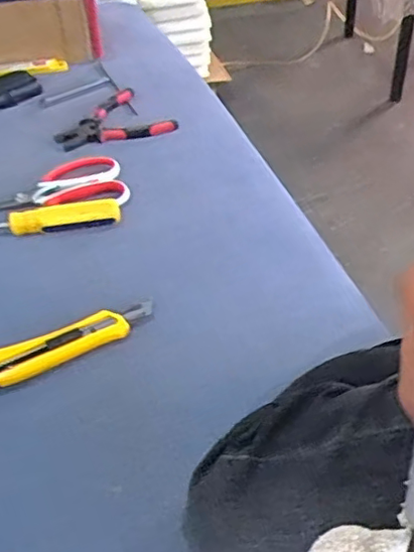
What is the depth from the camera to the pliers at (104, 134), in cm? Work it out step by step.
Edge pixels: (55, 142), (176, 121)
Actual size across the line of sight ≈ 17.0 cm
Size in pixels = √((176 − 55)² + (142 − 121)²) = 123 px
Focal length ≈ 610 px
Depth = focal length × actual size / size in pixels = 610 × 17.0 / 123 = 84.3 cm
